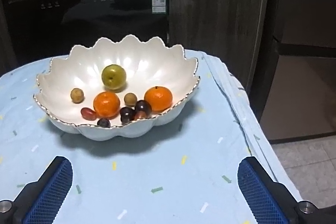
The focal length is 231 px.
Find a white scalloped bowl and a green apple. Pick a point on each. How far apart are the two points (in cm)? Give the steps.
White scalloped bowl: pixel (170, 63), depth ~ 45.3 cm
Green apple: pixel (113, 77), depth ~ 41.9 cm
Difference in the image plane ~ 11.1 cm
Depth difference = 45.3 - 41.9 = 3.4 cm
Distance = sqrt(difference in the image plane**2 + depth difference**2) = sqrt(11.1**2 + 3.4**2) = 11.6 cm
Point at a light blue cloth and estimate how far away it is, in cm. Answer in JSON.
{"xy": [144, 194], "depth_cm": 26.8}
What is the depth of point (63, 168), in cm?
9.8
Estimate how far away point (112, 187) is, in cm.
27.9
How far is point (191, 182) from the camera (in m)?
0.278
